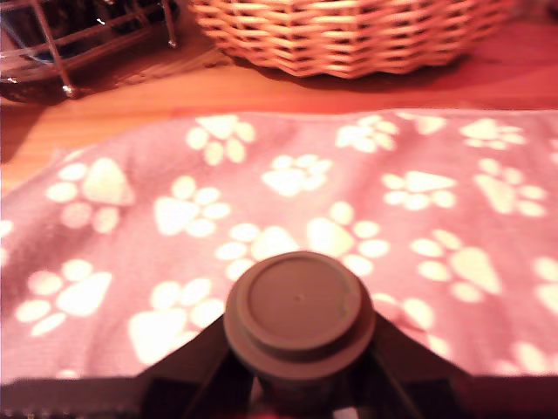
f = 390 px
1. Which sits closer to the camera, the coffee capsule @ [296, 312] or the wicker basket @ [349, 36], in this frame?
The coffee capsule
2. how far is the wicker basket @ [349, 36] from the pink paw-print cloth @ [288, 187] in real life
10 cm
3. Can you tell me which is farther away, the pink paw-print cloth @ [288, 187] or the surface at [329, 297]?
The pink paw-print cloth @ [288, 187]
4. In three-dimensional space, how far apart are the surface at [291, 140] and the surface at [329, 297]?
13 cm
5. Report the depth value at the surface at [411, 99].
24 cm
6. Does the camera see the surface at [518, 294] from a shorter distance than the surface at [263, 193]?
Yes
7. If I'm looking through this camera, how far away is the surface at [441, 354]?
12 cm
